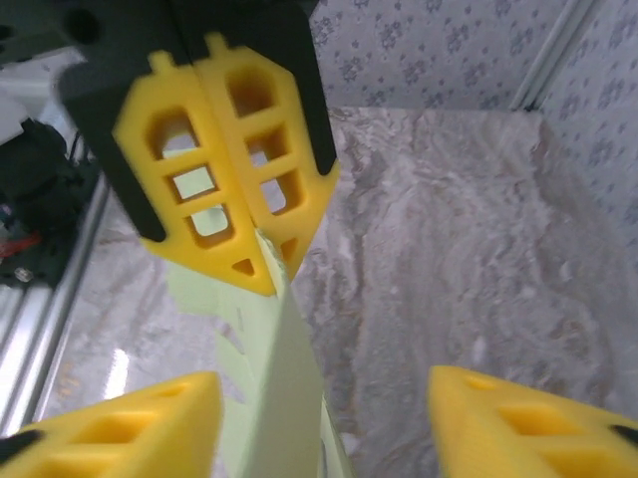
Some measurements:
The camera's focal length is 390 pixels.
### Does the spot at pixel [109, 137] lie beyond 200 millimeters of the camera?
No.

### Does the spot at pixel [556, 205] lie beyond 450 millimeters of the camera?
Yes.

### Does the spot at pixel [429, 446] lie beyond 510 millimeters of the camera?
No.

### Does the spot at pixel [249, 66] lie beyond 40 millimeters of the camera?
Yes.

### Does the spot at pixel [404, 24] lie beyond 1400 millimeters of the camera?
No.

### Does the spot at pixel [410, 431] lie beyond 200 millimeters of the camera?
Yes.

